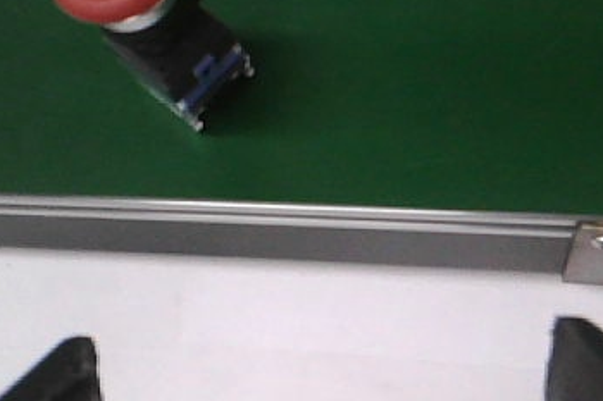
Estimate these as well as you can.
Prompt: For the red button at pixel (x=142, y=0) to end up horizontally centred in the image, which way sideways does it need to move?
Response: right

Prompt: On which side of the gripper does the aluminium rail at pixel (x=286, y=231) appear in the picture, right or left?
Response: left

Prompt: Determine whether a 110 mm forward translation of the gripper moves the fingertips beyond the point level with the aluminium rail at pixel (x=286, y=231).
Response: nope

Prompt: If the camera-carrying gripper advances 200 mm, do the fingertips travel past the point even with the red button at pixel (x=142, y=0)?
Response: yep

